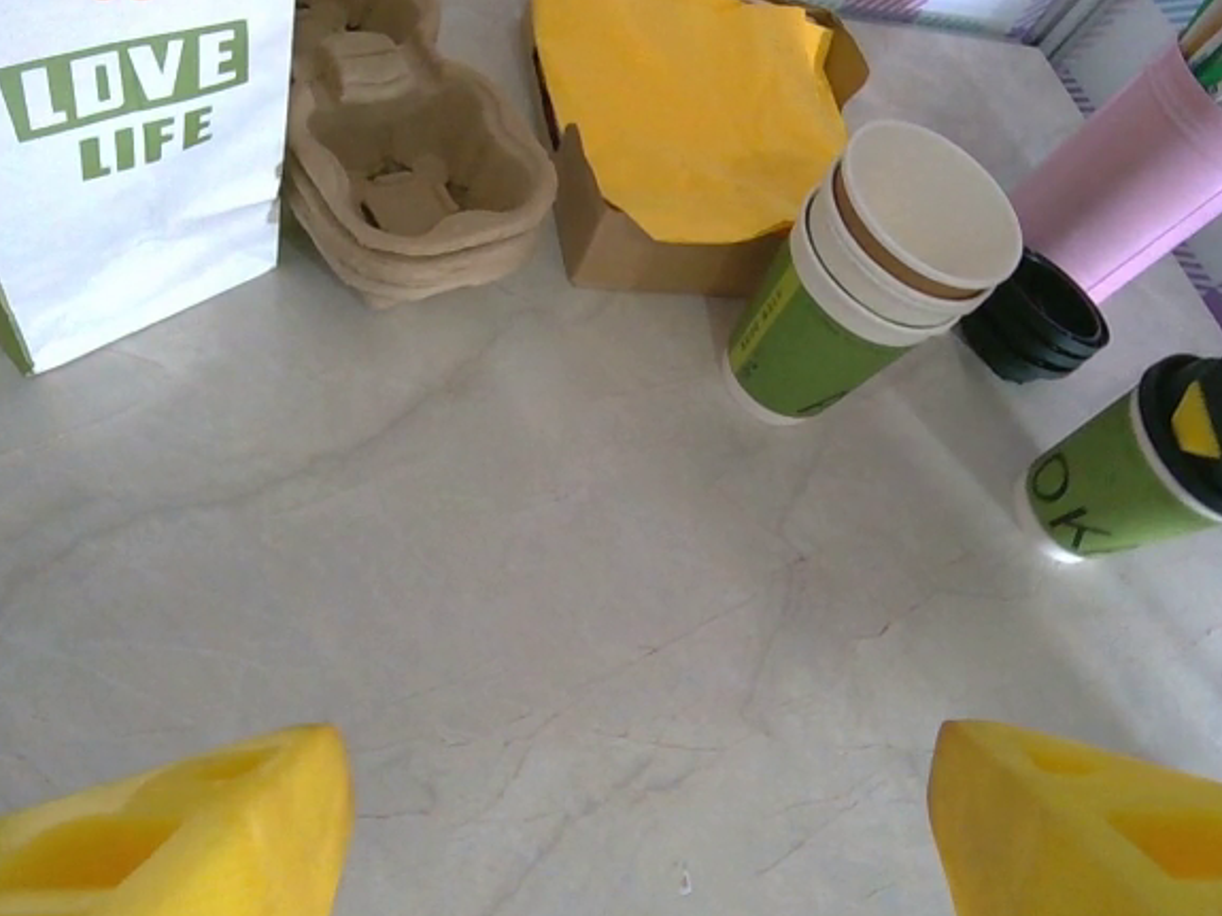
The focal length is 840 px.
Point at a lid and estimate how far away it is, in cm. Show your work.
Pixel: (921, 194)
Opposite edges: (856, 131), (1004, 278)
Apparent size = √((1004 − 856)² + (278 − 131)²) = 209 px
True size ≈ 8.6 cm
Depth = focal length × true size / apparent size = 840 × 8.6 / 209 = 34.6 cm
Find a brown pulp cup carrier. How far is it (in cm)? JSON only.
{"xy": [419, 183], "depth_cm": 39.7}
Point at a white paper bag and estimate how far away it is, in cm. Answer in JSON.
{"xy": [126, 62], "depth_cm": 24.7}
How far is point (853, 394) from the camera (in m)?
0.482
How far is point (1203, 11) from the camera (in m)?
0.476
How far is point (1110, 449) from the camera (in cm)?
42.1
